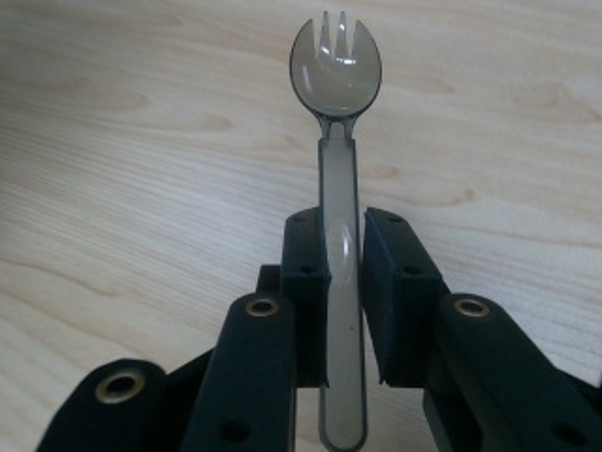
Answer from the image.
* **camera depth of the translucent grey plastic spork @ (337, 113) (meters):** 0.111
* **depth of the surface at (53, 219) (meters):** 0.183
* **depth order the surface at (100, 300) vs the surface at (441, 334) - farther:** surface at (100, 300)
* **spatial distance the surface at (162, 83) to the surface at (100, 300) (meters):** 0.121
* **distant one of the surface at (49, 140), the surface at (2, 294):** surface at (49, 140)
